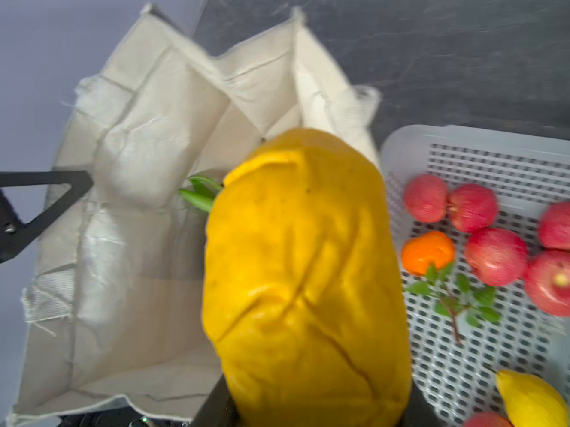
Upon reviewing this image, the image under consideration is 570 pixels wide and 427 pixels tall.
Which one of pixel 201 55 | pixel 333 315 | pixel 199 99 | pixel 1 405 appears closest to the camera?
pixel 333 315

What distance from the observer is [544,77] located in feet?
1.133

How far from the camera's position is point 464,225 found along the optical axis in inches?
12.58

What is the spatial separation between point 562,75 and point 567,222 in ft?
0.669

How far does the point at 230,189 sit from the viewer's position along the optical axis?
0.079 meters

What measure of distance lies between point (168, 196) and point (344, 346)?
1.174 feet

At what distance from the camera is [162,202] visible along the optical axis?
380 mm

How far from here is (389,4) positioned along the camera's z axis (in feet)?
1.502

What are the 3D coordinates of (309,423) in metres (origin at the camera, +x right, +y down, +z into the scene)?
(0.006, 0.045, 0.068)

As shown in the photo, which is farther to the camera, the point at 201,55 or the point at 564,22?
the point at 564,22

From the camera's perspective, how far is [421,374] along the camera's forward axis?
35.4cm

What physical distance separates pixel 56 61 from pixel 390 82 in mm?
583

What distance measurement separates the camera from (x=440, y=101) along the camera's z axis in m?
0.399

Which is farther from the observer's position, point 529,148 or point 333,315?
point 529,148

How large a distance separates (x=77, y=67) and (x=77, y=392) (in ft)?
1.809

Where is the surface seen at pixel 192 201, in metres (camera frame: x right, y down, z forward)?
(-0.122, -0.016, 0.401)

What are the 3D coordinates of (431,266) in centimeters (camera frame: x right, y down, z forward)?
(16.5, 5.5, 31.2)

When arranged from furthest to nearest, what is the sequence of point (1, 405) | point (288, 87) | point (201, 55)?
1. point (1, 405)
2. point (288, 87)
3. point (201, 55)

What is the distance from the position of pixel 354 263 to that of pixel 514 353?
1.230 feet

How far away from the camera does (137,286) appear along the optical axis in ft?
1.055

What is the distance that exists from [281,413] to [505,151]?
318 mm

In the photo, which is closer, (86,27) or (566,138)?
(566,138)

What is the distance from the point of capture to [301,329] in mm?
66
